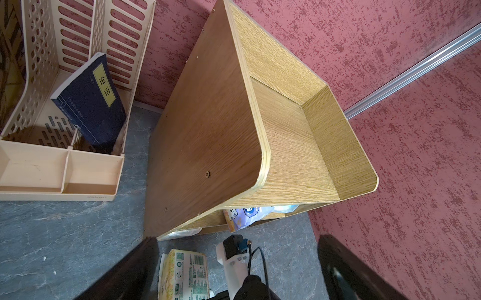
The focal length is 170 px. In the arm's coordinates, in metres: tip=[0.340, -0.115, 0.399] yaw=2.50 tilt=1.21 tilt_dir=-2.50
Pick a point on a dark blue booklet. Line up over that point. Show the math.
Dark blue booklet: pixel (86, 97)
Going straight down, the gripper lands at: (124, 272)
Offset right in the picture ≈ -0.172 m
Offset up in the picture ≈ 0.247 m
Picture right, in the arm's axes = (cos(yaw), sin(yaw)) = (cos(2.50), sin(2.50)) = (-0.801, 0.598)
Picture up, in the arm's axes = (-sin(yaw), cos(yaw)) = (-0.598, -0.801)
Move = offset right · picture right + offset up · picture up = -0.172 · (-0.801, 0.598) + 0.247 · (-0.598, -0.801) = (-0.010, -0.301) m
Goal = tip + move = (0.340, -0.115) + (-0.010, -0.301) = (0.330, -0.416) m
Distance to move = √((-0.010)² + (-0.301)²) = 0.301 m
Lined up before the move (within 0.02 m)? 0.301 ≥ 0.02, so no
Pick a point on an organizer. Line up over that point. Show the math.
Organizer: pixel (52, 167)
Going straight down, the gripper lands at: (124, 272)
Offset right in the picture ≈ -0.180 m
Offset up in the picture ≈ 0.150 m
Picture right, in the arm's axes = (cos(yaw), sin(yaw)) = (cos(2.50), sin(2.50)) = (-0.801, 0.598)
Picture up, in the arm's axes = (-sin(yaw), cos(yaw)) = (-0.598, -0.801)
Move = offset right · picture right + offset up · picture up = -0.180 · (-0.801, 0.598) + 0.150 · (-0.598, -0.801) = (0.054, -0.228) m
Goal = tip + move = (0.340, -0.115) + (0.054, -0.228) = (0.394, -0.343) m
Distance to move = √(0.054² + (-0.228)²) = 0.234 m
Lined up before the move (within 0.02 m)? 0.234 ≥ 0.02, so no
